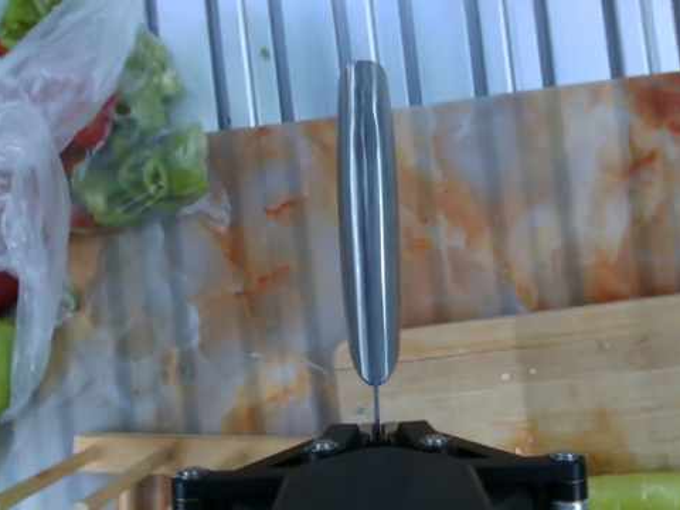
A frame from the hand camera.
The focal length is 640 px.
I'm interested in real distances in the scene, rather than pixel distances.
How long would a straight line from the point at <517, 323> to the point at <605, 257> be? Straight line: 0.068 m.
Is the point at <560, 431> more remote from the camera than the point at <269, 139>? no
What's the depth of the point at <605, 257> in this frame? It's 0.369 m away.
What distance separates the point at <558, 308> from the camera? Estimated at 0.372 m.
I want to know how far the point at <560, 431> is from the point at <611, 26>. 0.241 m or so.
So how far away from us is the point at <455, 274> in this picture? The camera is 0.383 m from the point at <455, 274>.
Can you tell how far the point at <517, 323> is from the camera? Its depth is about 0.359 m.
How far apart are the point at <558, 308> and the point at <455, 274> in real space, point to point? Looks like 0.064 m.
